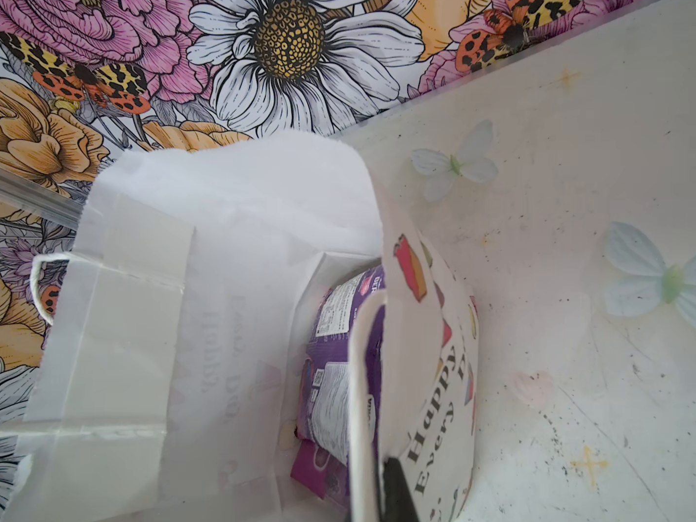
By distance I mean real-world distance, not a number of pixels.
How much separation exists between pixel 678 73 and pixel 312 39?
39.6cm

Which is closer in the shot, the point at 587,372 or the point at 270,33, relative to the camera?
the point at 587,372

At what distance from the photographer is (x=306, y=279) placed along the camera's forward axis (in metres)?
0.286

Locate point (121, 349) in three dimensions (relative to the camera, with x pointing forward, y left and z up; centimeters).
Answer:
(20.7, 13.3, -5.0)

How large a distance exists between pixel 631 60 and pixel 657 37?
0.031 meters

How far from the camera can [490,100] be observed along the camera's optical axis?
0.408m

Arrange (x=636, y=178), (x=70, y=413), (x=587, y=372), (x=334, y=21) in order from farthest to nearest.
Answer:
1. (x=334, y=21)
2. (x=636, y=178)
3. (x=587, y=372)
4. (x=70, y=413)

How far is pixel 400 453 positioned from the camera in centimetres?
10.2

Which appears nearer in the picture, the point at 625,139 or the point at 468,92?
the point at 625,139

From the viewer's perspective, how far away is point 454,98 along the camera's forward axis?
1.437ft

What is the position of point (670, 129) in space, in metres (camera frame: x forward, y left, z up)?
(0.290, -0.303, 0.115)

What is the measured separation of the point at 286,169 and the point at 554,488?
0.301 meters

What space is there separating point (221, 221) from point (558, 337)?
289 mm

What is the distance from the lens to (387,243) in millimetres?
106

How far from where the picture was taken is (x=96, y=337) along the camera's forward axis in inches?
7.88

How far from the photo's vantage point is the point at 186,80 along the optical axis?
0.502 meters

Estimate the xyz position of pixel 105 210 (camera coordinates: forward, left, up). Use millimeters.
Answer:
(209, 138, 26)

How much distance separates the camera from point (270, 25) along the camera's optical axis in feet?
1.404

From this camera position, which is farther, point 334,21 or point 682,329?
point 334,21

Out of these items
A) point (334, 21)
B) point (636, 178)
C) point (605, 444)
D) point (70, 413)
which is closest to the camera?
point (70, 413)

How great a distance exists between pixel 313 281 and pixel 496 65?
1.218ft

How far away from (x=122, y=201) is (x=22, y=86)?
0.493m

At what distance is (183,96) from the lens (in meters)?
0.526
